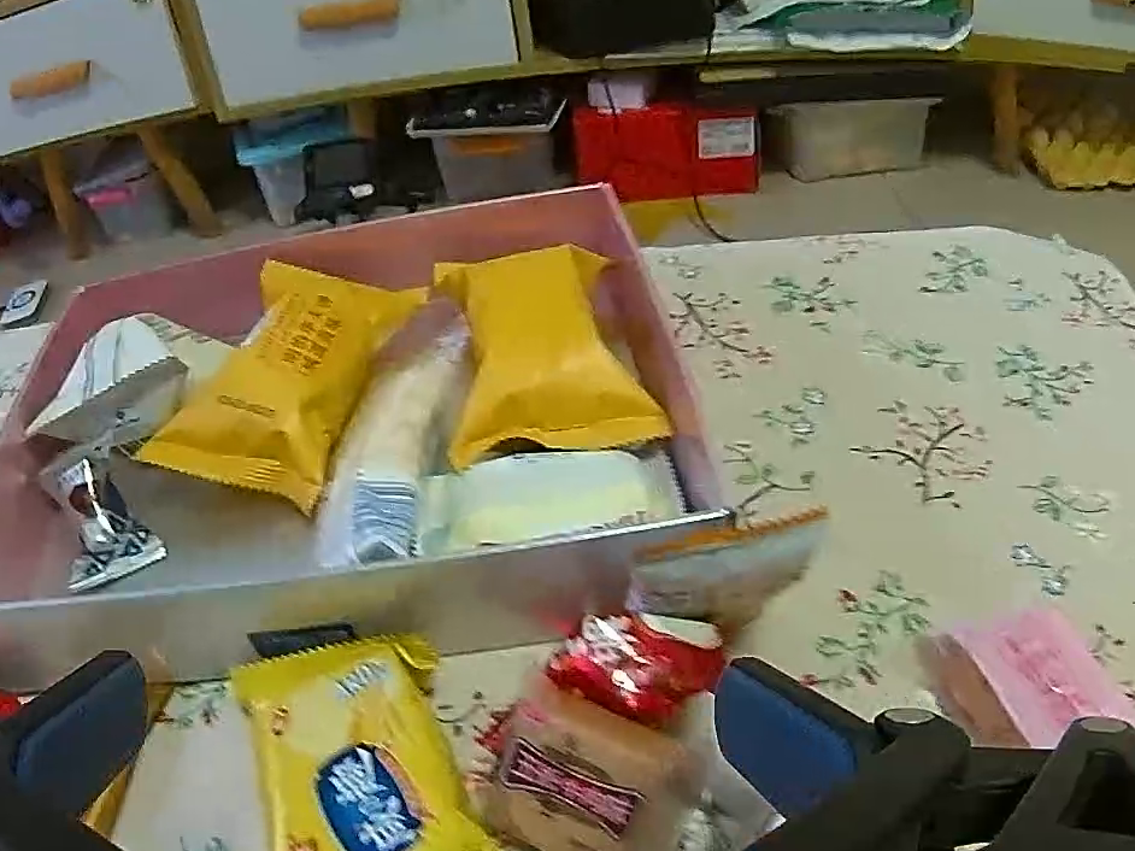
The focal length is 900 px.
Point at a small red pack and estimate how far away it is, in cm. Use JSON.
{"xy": [634, 664], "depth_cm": 21.2}
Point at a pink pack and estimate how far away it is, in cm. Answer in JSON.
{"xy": [1036, 672], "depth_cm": 19.5}
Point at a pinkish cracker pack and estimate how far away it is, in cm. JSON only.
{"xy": [592, 785], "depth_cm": 19.8}
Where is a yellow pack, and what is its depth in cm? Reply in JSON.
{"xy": [363, 778], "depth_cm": 21.4}
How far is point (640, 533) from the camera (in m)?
0.229
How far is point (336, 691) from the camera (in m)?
0.233
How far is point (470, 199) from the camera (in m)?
1.123
